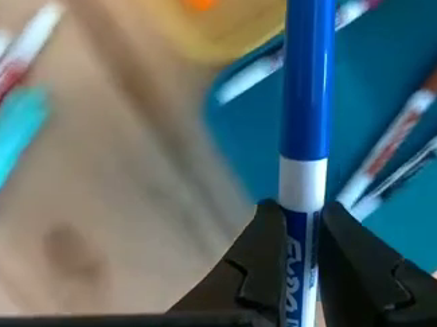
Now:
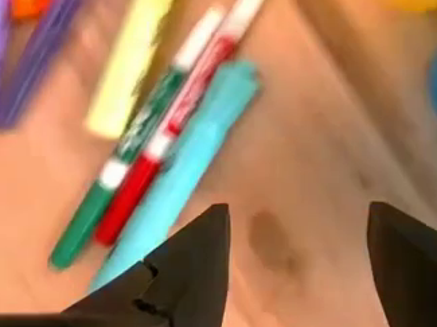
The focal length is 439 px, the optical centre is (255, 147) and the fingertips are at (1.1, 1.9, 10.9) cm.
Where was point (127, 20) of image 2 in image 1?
out of view
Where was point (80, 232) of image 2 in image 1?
out of view
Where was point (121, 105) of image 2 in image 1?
out of view
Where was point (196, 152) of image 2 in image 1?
out of view
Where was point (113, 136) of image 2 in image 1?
out of view
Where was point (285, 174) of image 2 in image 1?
[81, 192]
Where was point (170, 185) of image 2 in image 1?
out of view
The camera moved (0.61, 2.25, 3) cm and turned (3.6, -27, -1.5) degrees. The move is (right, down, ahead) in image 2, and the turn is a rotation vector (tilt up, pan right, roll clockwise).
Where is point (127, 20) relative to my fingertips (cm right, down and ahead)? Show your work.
Match in image 1: out of view, so can't triangulate
Estimated depth ≈ 18.4 cm
Right of the camera = (x − centre x) × depth / focal length = (127 − 255) × 18.4 / 439 = -5.4 cm
Down from the camera = (y − centre y) × depth / focal length = (20 − 147) × 18.4 / 439 = -5.3 cm
From the fingertips = (right, down, depth) − fingertips = (-5.4, -5.3, 18.4) − (1.1, 1.9, 10.9) = (-6.5, -7.2, 7.5) cm
Between the fingers? no
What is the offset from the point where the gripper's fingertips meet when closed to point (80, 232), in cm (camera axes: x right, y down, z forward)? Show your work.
Match in image 1: out of view, so can't triangulate
Estimated depth ≈ 19.6 cm
Right of the camera = (x − centre x) × depth / focal length = (80 − 255) × 19.6 / 439 = -7.8 cm
Down from the camera = (y − centre y) × depth / focal length = (232 − 147) × 19.6 / 439 = 3.8 cm
From the fingertips = (right, down, depth) − fingertips = (-7.8, 3.8, 19.6) − (1.1, 1.9, 10.9) = (-8.9, 1.9, 8.7) cm
Between the fingers? no
